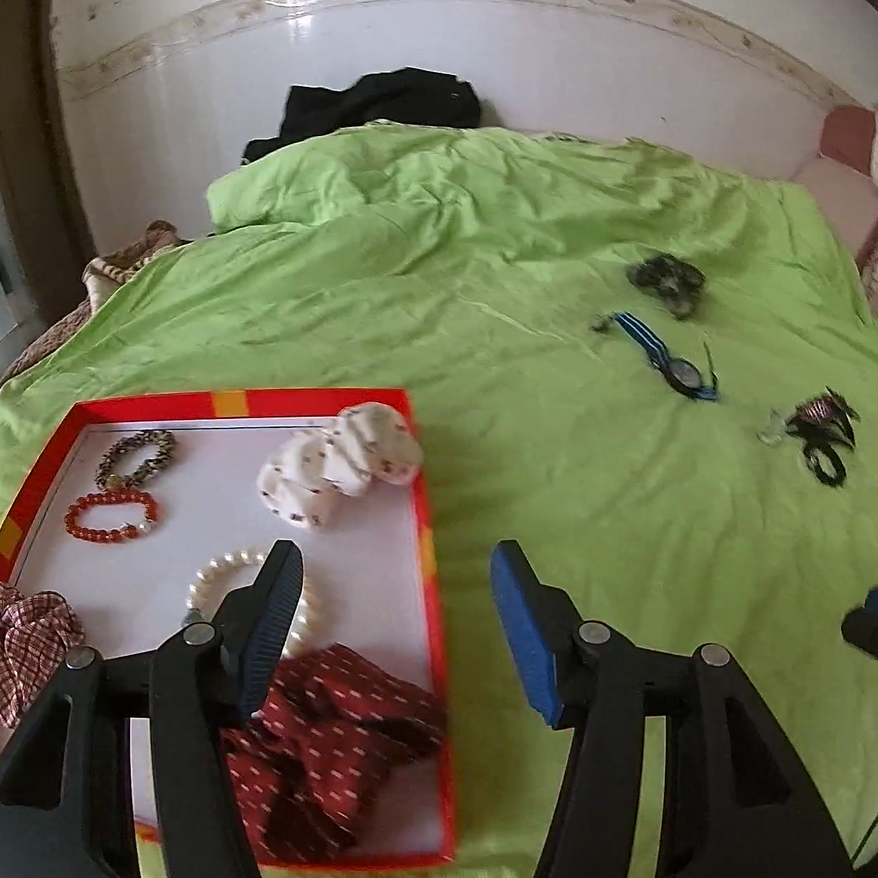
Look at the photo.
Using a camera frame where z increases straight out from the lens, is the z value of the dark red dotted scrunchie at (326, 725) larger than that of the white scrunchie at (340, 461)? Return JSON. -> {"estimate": "no"}
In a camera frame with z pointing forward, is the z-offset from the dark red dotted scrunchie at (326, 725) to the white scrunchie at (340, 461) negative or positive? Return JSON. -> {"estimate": "positive"}
